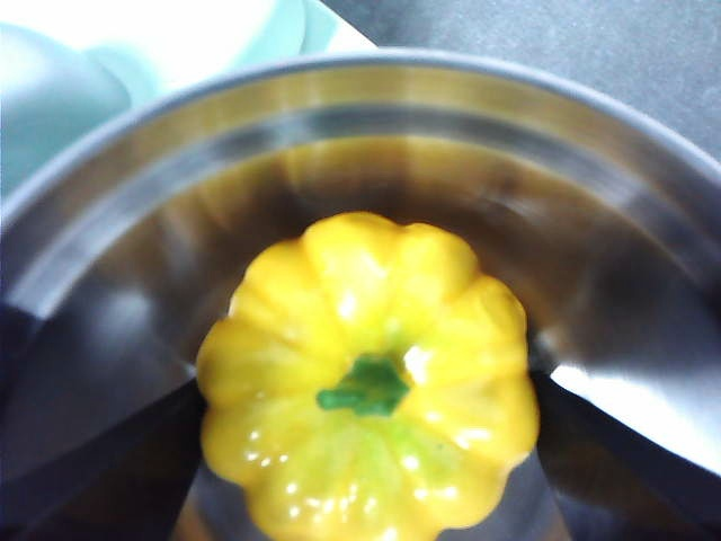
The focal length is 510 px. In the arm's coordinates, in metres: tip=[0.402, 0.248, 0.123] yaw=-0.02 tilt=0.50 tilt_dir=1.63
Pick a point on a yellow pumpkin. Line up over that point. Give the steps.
Yellow pumpkin: at (367, 372)
Going straight down, the gripper lands at: (373, 390)
Gap right in the picture ≈ 0.000 m
Gap up in the picture ≈ 0.006 m
Picture right, in the arm's axes = (cos(yaw), sin(yaw)) = (cos(-0.02), sin(-0.02)) = (1.000, -0.020)
Picture up, in the arm's axes = (-sin(yaw), cos(yaw)) = (0.020, 1.000)
Move = gap right * picture right + gap up * picture up = 0.000 * (1.000, -0.020) + 0.006 * (0.020, 1.000) = (0.000, 0.006) m
Goal = tip + move = (0.402, 0.248) + (0.000, 0.006) = (0.402, 0.254) m
Length of the move = sqrt(0.000^2 + 0.006^2) = 0.006 m
Lined up to begin with (within 0.02 m)? 0.006 < 0.02, so yes
